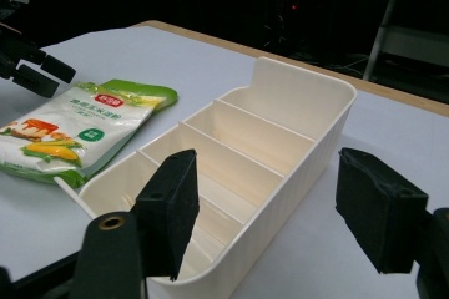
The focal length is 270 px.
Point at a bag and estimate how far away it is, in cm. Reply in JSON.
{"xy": [75, 127], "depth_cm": 30.1}
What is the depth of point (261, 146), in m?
0.289
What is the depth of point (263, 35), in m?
1.757
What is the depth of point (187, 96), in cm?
41.2
